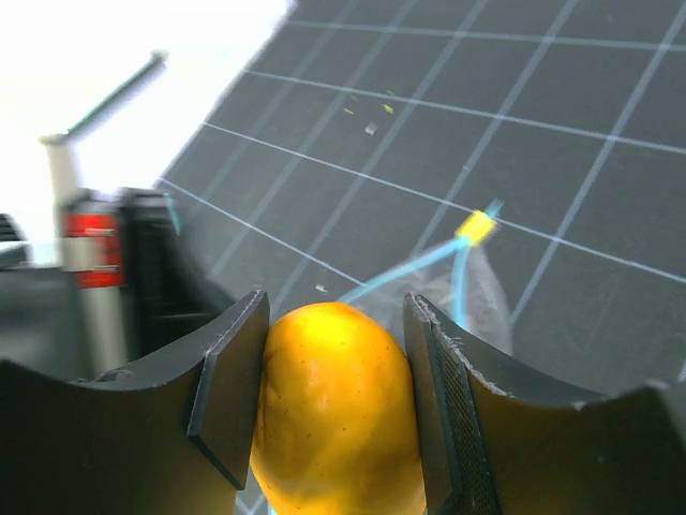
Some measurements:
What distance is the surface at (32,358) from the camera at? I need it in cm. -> Depth: 11.5 centimetres.
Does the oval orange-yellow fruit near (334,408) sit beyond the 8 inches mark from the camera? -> no
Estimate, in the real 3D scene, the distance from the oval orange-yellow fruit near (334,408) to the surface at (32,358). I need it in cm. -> 8.5 centimetres or so.
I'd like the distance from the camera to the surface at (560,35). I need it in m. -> Roughly 0.432 metres.
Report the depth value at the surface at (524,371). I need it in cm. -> Maybe 8.3 centimetres.
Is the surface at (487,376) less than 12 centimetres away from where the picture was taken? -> yes
